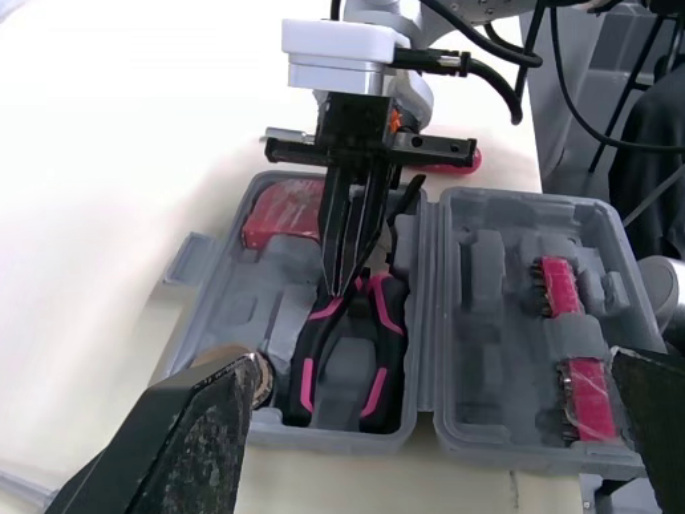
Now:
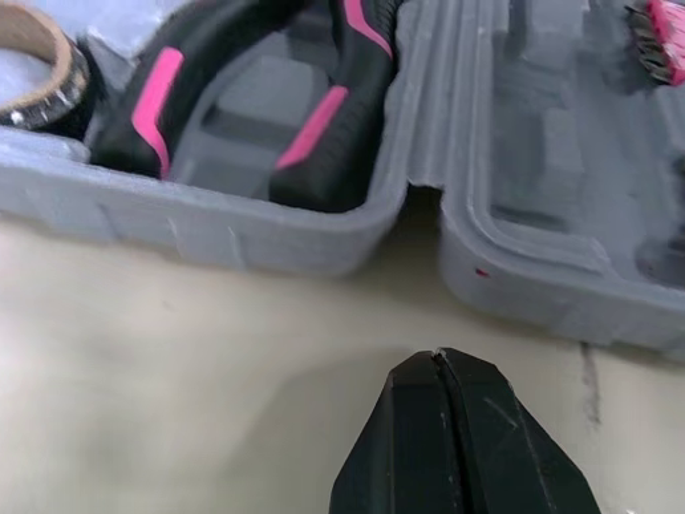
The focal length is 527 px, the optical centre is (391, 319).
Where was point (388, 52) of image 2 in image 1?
[401, 334]
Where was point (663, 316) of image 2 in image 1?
[536, 458]
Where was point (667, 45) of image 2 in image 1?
[548, 293]
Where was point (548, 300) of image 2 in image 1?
[485, 457]
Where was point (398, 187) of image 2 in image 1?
[414, 414]
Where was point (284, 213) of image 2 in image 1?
[368, 436]
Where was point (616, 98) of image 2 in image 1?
[525, 325]
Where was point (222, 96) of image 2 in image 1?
[326, 365]
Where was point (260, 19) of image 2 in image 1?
[338, 320]
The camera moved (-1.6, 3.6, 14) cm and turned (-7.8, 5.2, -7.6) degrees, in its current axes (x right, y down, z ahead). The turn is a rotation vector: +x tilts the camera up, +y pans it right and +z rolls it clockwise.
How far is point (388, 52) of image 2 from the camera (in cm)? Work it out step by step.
Match in image 1: (401, 334)
Lens distortion: small
Corrected for the turn = (401, 334) rotated by (7.8, -5.2, 7.6) degrees = (356, 260)
Disparity in y = 260 - 52 = 208 px
Pixels from centre = 260 - 319 = -59 px
Depth = (focal length × move down - pixels from centre × move ahead) / disparity = (527 × 3.6 - (-59) × 14) / 208 = (1897.2 - (-826)) / 208 = 2723.2 / 208 = 13.1 cm
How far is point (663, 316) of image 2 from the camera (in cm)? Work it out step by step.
Match in image 1: (536, 458)
Lens distortion: small
Corrected for the turn = (536, 458) rotated by (7.8, -5.2, 7.6) degrees = (469, 396)
Disparity in x = 469 - 663 = -194 px
Pixels from centre = 469 - 391 = 78 px
Depth = (focal length × move right - pixels from centre × move ahead) / disparity = (527 × (-1.6) - 78 × 14) / (-194) = (-843.2 - 1092) / (-194) = -1935.2 / (-194) = 10.0 cm
